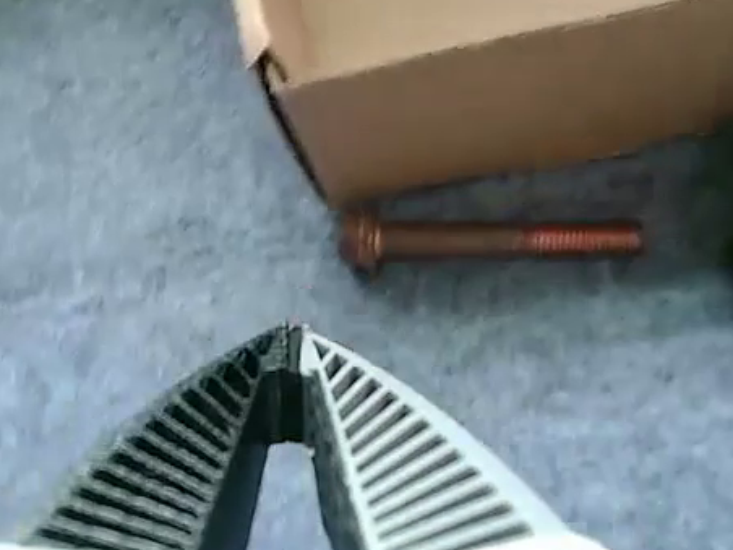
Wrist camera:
What distance is the loose bolt at (488, 239) from the camera at? A rough figure will do. -> 17 centimetres
Which of the spot at pixel (138, 59) and the spot at pixel (85, 349) is the camera farther from? -> the spot at pixel (138, 59)
Give me the range from the camera to the spot at pixel (427, 72). A rough figure will do. -> 14 centimetres
In terms of depth, which comes first from the camera: the spot at pixel (278, 466) or the spot at pixel (428, 437)? -> the spot at pixel (428, 437)
what is distance of the spot at pixel (453, 284) to the camera
A rough figure will do. -> 18 centimetres
